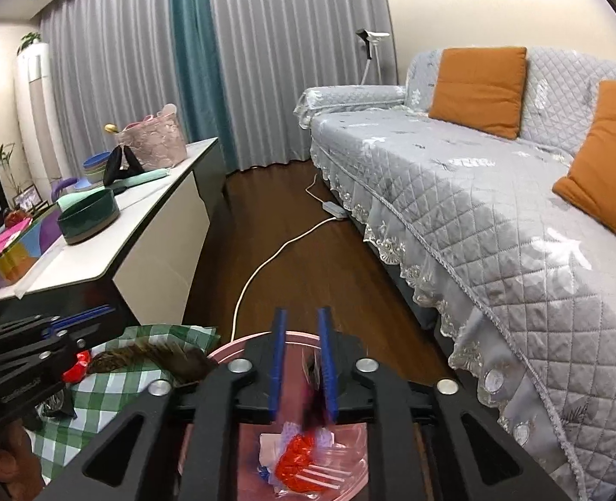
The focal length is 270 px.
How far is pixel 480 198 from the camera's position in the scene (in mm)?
322

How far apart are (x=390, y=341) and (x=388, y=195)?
363 millimetres

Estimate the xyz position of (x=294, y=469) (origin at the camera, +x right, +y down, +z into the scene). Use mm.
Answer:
(-19, 347, 312)

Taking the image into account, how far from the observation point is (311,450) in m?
0.342

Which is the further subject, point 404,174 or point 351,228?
point 351,228

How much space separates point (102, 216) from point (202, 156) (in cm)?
58.7

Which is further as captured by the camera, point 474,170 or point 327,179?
point 327,179

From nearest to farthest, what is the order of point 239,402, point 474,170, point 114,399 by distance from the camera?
point 239,402 → point 114,399 → point 474,170

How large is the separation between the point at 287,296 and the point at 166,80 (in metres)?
1.905

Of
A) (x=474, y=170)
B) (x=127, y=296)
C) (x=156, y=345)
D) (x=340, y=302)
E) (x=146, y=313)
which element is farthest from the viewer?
(x=340, y=302)

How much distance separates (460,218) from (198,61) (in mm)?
2013

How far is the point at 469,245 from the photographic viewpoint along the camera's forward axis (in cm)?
34.8

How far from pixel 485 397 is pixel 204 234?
0.862 m

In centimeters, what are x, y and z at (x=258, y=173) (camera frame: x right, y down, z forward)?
(-37.9, -59.6, 196.4)

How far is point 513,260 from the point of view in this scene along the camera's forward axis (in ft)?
0.847

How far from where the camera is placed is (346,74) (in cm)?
177.2

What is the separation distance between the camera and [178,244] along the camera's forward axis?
0.570 metres

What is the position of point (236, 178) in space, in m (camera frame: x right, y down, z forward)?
(-0.555, -0.557, 1.943)

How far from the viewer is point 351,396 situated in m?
0.064

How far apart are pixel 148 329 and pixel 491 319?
1.627ft

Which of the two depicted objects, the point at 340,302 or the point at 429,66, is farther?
the point at 429,66

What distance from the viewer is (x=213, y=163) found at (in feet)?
3.606

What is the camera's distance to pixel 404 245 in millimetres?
569
